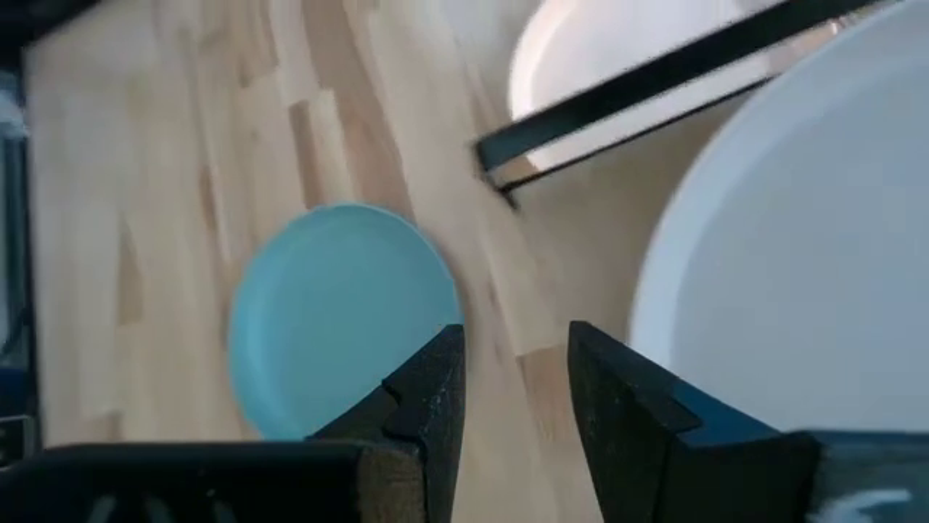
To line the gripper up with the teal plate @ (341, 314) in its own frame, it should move 109 mm left and 104 mm down.
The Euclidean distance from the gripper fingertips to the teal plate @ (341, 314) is 265 mm.
